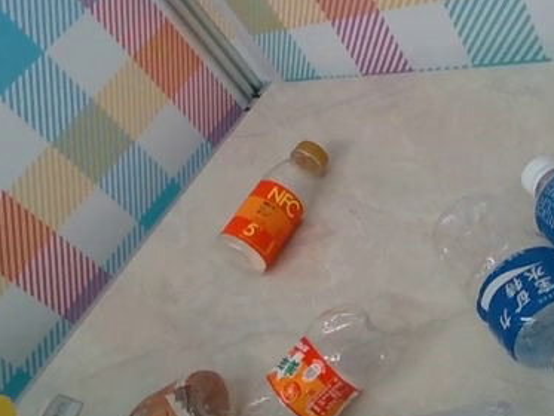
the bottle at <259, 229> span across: 2.2 in
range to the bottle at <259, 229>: 22.6 in
